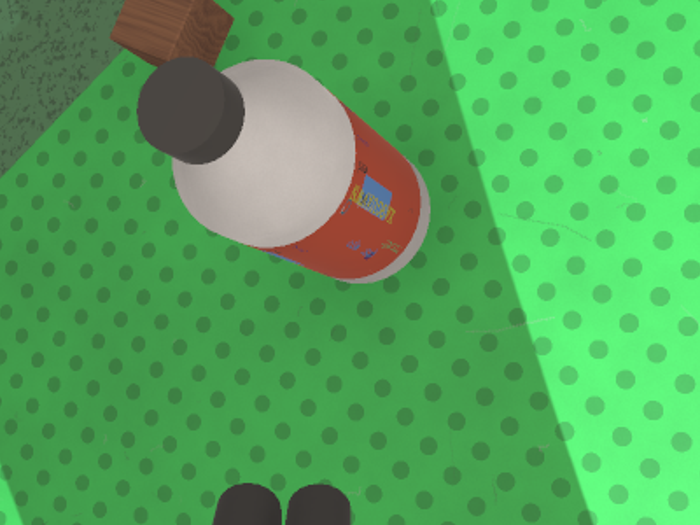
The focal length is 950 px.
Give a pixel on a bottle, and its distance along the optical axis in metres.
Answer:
(286,167), 0.312 metres

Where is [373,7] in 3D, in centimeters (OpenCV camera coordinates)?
(1.1, -11.9, 45.1)

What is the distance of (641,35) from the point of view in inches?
15.90

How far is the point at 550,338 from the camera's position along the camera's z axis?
397mm

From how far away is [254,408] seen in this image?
44.1 centimetres

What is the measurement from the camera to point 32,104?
1454mm

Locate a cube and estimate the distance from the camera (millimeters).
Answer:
(170, 21), 447 millimeters

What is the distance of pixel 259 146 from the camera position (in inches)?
12.01

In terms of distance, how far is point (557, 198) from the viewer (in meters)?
0.406

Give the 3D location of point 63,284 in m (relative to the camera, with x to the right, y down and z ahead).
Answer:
(-0.145, 0.011, 0.490)

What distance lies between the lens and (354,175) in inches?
13.32

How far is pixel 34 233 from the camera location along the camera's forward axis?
501 millimetres
